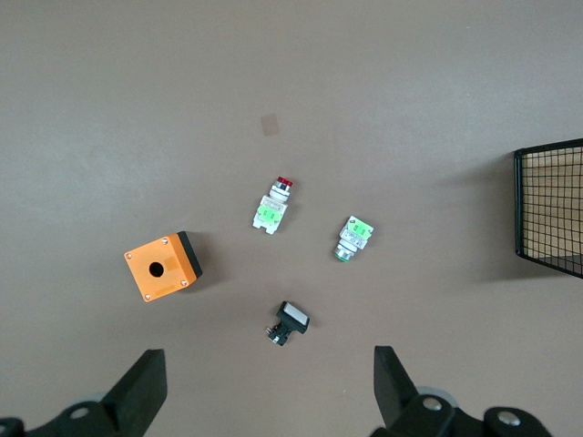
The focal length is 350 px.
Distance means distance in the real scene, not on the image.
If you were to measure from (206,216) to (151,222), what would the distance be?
0.09 m

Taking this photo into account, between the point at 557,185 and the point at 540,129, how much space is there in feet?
0.29

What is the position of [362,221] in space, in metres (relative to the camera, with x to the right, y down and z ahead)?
(0.096, -0.001, 0.504)

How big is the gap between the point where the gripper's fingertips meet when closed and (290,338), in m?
0.41

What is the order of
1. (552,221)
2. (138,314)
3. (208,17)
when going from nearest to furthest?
(552,221), (208,17), (138,314)

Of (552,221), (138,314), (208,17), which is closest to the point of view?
(552,221)

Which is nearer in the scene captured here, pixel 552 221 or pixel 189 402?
pixel 552 221

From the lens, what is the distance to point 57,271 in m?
0.57

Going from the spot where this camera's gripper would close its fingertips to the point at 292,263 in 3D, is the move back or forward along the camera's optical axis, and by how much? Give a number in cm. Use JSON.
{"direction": "forward", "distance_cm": 37.7}

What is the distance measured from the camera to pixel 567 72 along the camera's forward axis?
1.603 feet

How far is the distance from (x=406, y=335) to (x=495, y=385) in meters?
0.16

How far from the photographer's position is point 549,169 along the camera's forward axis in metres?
0.47

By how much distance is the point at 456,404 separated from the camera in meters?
0.55

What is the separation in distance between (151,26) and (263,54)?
17.1 cm

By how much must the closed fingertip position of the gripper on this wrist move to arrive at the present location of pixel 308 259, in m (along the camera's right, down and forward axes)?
(0.032, -0.005, 0.375)

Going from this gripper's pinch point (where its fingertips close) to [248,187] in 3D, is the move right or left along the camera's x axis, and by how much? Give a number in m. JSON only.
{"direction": "left", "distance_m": 0.059}

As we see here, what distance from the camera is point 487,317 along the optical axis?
0.53 metres

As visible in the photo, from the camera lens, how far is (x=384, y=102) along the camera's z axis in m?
0.51

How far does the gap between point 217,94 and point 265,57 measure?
0.289ft

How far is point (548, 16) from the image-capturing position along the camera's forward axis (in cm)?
48.2

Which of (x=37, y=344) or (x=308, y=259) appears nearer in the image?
(x=308, y=259)

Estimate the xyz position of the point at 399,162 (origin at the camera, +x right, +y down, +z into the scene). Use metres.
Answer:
(0.153, -0.088, 0.515)

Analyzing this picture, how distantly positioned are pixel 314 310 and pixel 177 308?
218 mm

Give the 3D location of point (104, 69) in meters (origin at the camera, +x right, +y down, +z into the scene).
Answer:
(-0.286, -0.230, 0.526)

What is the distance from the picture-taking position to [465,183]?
0.51 metres

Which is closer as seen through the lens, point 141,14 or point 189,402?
point 141,14

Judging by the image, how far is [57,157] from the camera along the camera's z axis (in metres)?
0.55
